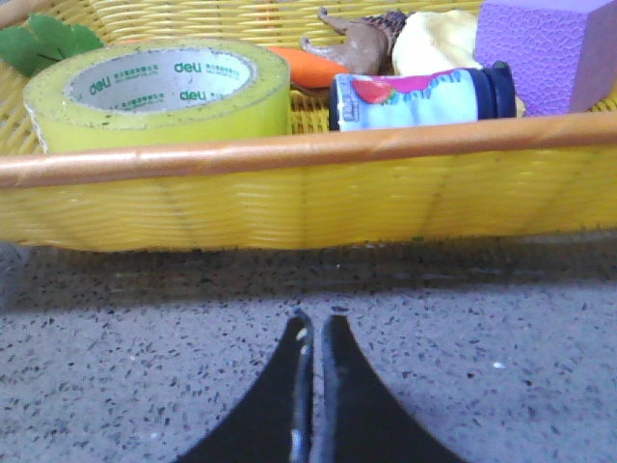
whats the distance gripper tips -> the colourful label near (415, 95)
13.2 cm
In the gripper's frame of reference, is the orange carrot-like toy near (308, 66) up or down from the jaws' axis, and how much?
up 5.8 cm
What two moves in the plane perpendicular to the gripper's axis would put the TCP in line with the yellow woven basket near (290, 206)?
left 0.7 cm, then up 2.1 cm
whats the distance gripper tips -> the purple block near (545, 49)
21.6 cm
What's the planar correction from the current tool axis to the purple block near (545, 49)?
right 12.4 cm, then up 6.8 cm
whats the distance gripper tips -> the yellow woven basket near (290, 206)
5.4 cm
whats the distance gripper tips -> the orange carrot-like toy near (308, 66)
21.3 cm
